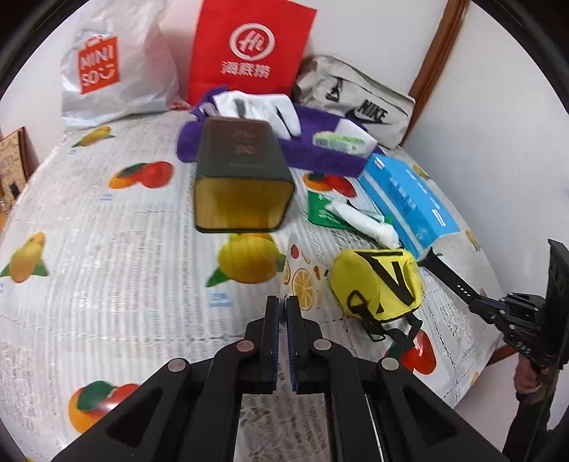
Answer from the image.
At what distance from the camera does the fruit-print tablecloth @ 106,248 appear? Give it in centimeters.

Looks like 14.7 cm.

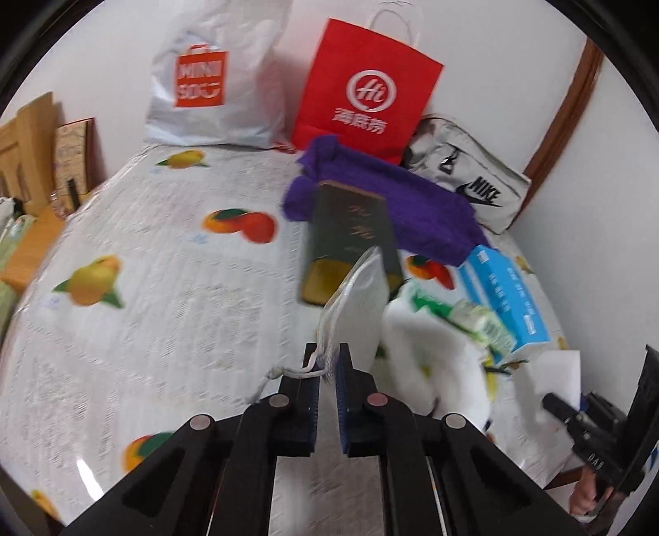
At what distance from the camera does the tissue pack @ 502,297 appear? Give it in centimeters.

Looks like 25.9 cm.

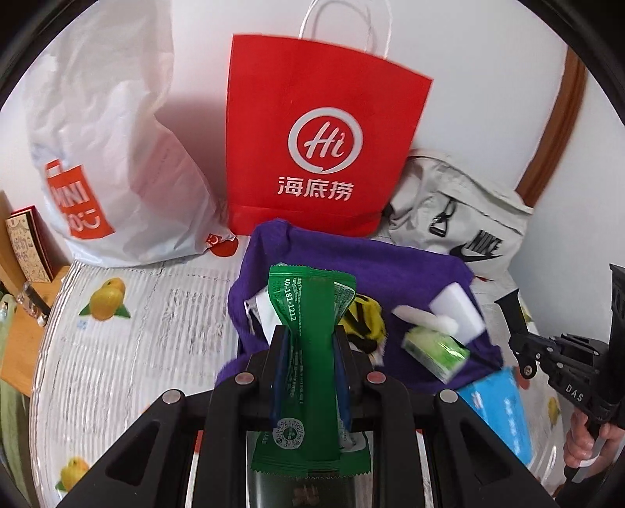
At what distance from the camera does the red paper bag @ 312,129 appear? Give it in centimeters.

Looks like 23.1 cm.

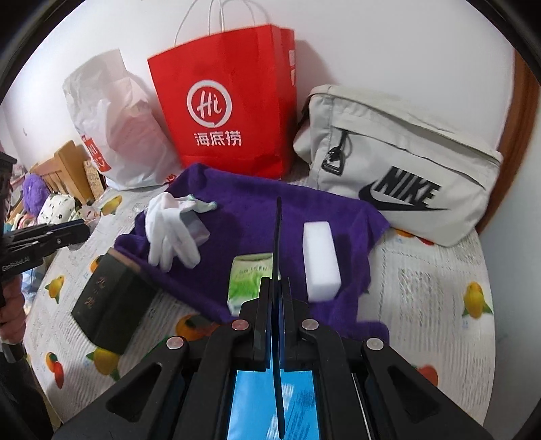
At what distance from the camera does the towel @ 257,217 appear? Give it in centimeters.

Looks like 31.9 cm.

